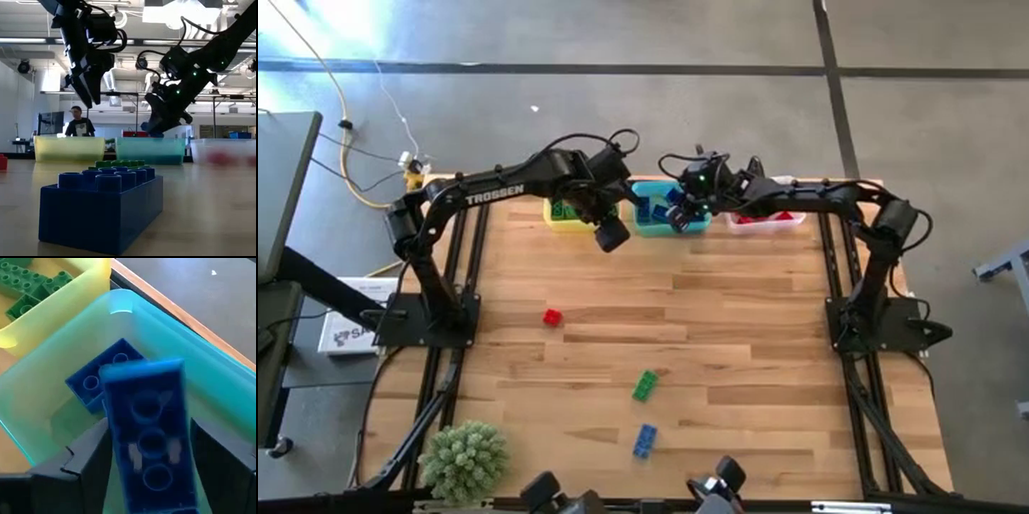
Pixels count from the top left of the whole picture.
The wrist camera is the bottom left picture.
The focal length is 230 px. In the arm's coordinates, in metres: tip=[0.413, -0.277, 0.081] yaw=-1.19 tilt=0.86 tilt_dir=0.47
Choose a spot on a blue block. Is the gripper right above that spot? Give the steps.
Blue block: pixel (148, 436)
Where the gripper would land: (154, 425)
Error right in the picture ≈ -0.003 m
Error up in the picture ≈ -0.010 m
Picture right, in the arm's axes = (cos(yaw), sin(yaw)) = (cos(-1.19), sin(-1.19)) = (0.372, -0.928)
Picture up, in the arm's axes = (-sin(yaw), cos(yaw)) = (0.928, 0.372)
Move = error right · picture right + error up · picture up = -0.003 · (0.372, -0.928) + (-0.010) · (0.928, 0.372) = (-0.010, -0.001) m
New position = tip + move = (0.413, -0.277) + (-0.010, -0.001) = (0.403, -0.278) m
Distance to move = √((-0.010)² + (-0.001)²) = 0.010 m
Lined up (within 0.02 m)? 0.010 < 0.02, so yes
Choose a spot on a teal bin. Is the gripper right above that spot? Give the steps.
Teal bin: pixel (241, 411)
Where the gripper would land: (154, 425)
Error right in the picture ≈ 0.065 m
Error up in the picture ≈ 0.031 m
Picture right, in the arm's axes = (cos(yaw), sin(yaw)) = (cos(-1.19), sin(-1.19)) = (0.372, -0.928)
Picture up, in the arm's axes = (-sin(yaw), cos(yaw)) = (0.928, 0.372)
Move = error right · picture right + error up · picture up = 0.065 · (0.372, -0.928) + 0.031 · (0.928, 0.372) = (0.053, -0.049) m
New position = tip + move = (0.413, -0.277) + (0.053, -0.049) = (0.466, -0.326) m
Distance to move = √(0.053² + (-0.049)²) = 0.072 m
Lined up (within 0.02 m)? 0.072 ≥ 0.02, so no
